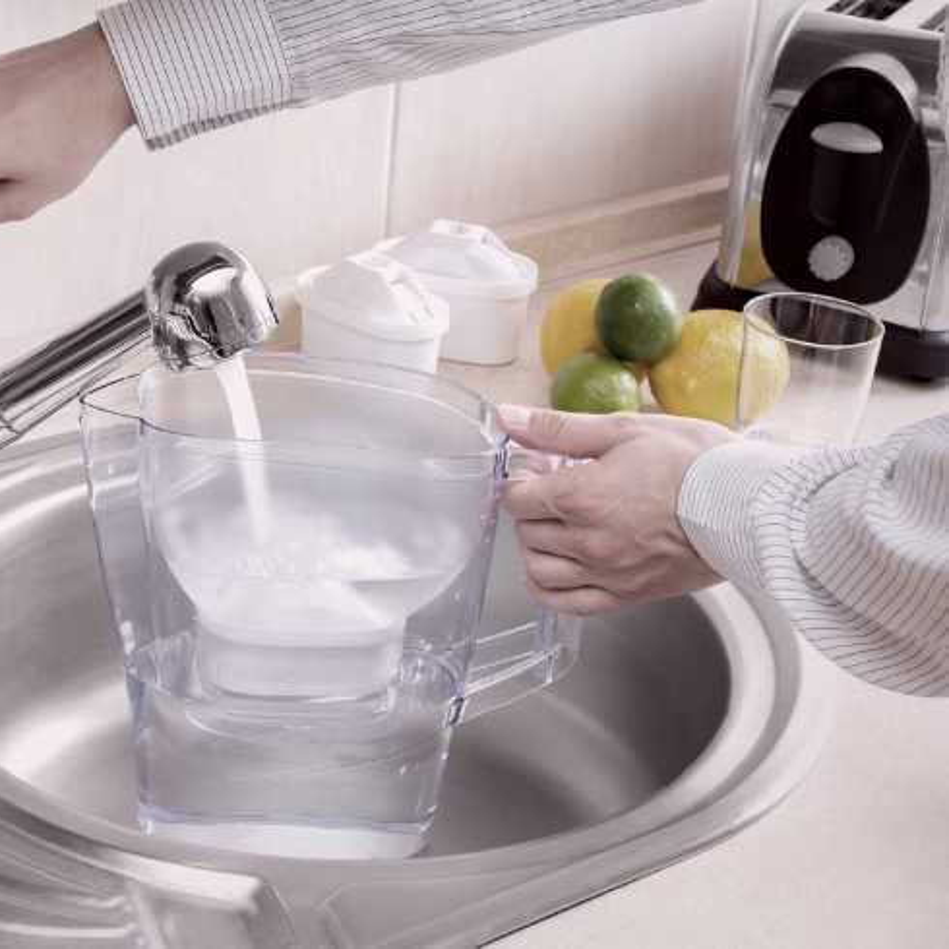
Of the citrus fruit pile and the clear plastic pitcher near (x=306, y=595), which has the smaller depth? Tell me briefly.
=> It looks like the clear plastic pitcher is nearer.
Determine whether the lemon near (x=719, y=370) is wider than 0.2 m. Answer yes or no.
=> No
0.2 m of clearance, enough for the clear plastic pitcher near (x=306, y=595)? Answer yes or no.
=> No
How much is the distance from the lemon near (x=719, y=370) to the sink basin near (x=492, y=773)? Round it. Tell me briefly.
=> roughly 0.3 m
